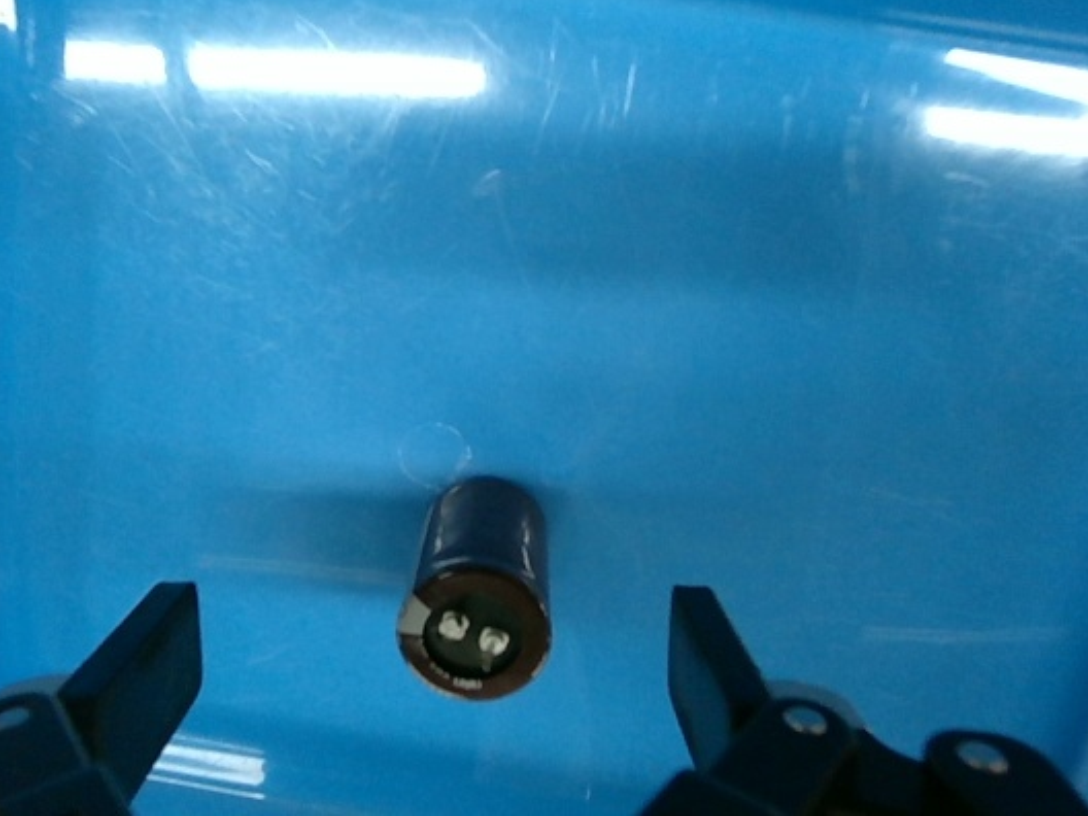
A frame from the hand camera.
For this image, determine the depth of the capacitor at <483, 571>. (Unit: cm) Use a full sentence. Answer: The capacitor at <483, 571> is at a depth of 15.4 cm.
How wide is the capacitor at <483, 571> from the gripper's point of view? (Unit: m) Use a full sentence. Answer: The real width of the capacitor at <483, 571> is roughly 0.026 m.
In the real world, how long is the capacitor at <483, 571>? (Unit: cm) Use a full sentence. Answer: The physical length of the capacitor at <483, 571> comes to roughly 4.8 cm.
